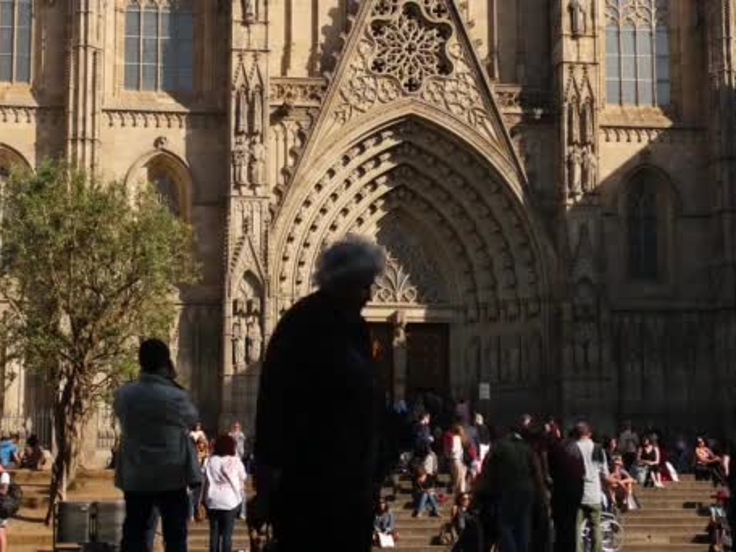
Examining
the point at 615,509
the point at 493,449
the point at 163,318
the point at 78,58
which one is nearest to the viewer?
the point at 493,449

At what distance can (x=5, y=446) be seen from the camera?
1117 inches

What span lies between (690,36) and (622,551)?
67.6ft

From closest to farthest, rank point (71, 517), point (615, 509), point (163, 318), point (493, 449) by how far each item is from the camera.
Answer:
point (493, 449) < point (71, 517) < point (615, 509) < point (163, 318)

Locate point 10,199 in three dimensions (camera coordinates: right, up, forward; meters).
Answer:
(-7.85, 1.68, 28.37)

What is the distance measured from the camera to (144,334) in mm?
28659

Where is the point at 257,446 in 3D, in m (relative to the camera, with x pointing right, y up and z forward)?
(-0.50, -0.78, 5.86)

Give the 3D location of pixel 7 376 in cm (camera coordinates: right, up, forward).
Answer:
(-880, -246, 3150)

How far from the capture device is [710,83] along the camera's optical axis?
35.7 meters

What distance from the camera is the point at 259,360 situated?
33.0m

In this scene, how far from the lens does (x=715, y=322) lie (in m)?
35.2

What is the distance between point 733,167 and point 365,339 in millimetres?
30957

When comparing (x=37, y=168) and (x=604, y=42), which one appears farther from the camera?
(x=604, y=42)

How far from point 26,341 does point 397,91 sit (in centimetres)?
1281

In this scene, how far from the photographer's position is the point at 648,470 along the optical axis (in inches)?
1117

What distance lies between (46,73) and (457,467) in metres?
17.6

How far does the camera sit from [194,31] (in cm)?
3594

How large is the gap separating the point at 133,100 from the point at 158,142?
1418 mm

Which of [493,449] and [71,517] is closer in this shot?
[493,449]

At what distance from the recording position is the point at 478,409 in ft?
117

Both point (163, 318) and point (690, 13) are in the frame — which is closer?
point (163, 318)

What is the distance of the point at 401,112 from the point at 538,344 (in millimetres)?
7382

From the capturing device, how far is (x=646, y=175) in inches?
1442
